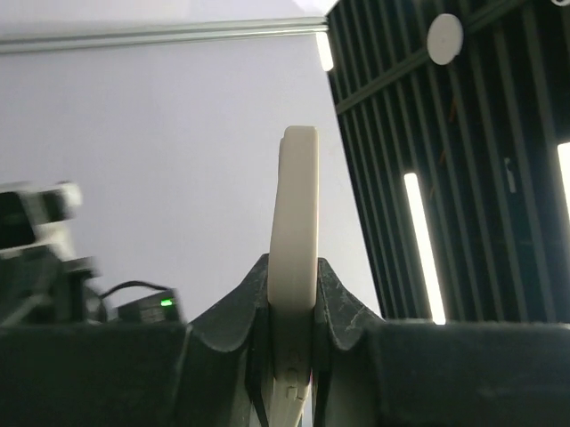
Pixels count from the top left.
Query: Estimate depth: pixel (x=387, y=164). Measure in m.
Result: 2.765m
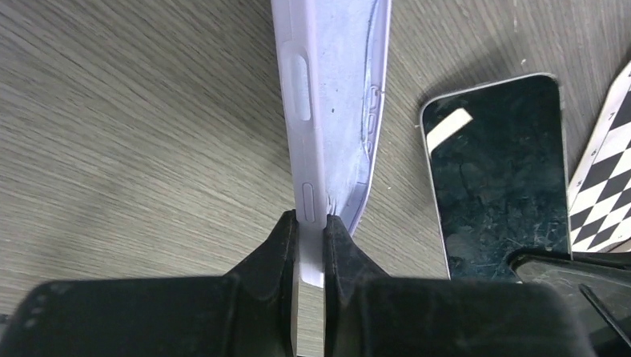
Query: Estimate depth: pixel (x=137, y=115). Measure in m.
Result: 0.141m
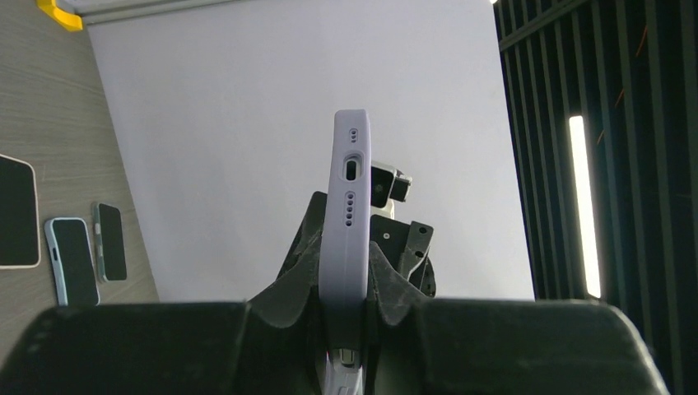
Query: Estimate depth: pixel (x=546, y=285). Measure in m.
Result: 2.961m
